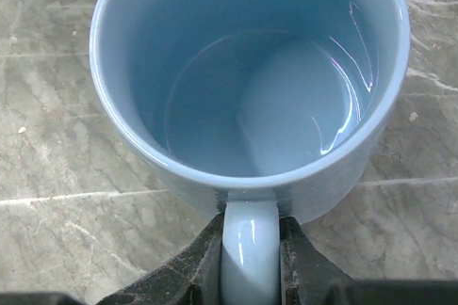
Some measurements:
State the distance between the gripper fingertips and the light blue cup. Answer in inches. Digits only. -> 3.2
